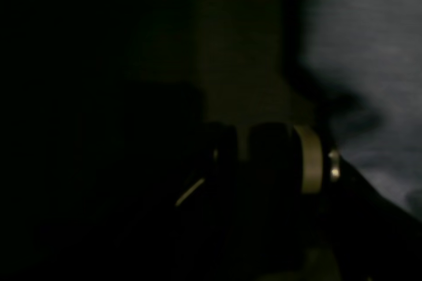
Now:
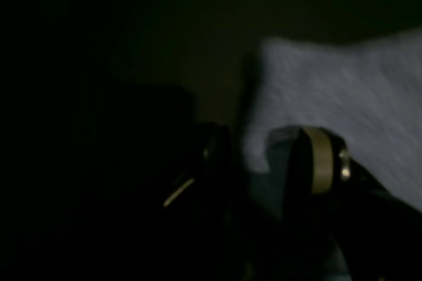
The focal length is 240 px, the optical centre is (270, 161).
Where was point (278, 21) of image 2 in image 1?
out of view
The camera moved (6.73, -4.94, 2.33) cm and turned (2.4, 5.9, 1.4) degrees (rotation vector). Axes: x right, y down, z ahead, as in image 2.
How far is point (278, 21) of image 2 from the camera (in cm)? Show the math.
In image 1: out of view, so can't triangulate
Depth ≈ 14.1 cm
